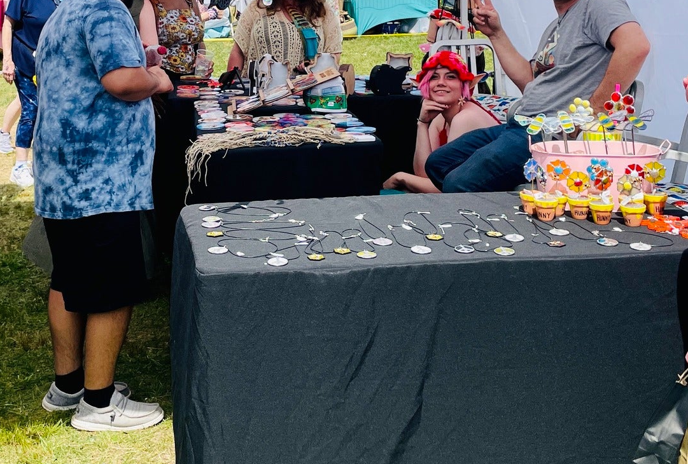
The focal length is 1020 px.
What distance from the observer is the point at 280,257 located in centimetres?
212

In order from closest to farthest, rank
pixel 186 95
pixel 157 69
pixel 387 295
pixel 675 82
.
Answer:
1. pixel 387 295
2. pixel 157 69
3. pixel 186 95
4. pixel 675 82

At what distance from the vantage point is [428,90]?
4541 millimetres

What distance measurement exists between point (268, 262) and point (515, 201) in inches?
30.9

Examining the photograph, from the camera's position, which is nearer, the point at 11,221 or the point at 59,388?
the point at 59,388

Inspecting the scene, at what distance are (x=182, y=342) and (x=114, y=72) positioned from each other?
3.43 feet

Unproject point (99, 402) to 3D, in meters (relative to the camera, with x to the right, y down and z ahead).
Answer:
(-0.81, 0.56, 3.41)

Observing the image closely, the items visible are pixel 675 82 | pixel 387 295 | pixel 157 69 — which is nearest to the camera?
pixel 387 295

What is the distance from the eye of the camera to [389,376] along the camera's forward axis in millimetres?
2127

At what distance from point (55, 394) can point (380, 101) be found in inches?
98.2

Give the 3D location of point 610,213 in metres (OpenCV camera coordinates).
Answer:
(0.62, -0.04, 2.40)

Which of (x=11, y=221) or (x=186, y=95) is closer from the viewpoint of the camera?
(x=186, y=95)

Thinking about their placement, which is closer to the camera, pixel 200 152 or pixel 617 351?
pixel 617 351

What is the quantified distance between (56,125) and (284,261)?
129 cm

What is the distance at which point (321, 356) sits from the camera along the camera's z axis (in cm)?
209

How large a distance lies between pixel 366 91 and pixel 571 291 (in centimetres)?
359

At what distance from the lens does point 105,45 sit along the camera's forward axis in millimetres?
2950

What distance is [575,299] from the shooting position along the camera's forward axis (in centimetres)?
216

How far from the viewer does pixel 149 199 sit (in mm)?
3238

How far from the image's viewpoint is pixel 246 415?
2072 millimetres

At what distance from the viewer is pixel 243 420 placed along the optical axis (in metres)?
2.07

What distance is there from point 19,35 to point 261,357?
440 centimetres

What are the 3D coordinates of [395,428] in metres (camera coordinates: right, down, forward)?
(0.11, 0.41, 2.15)
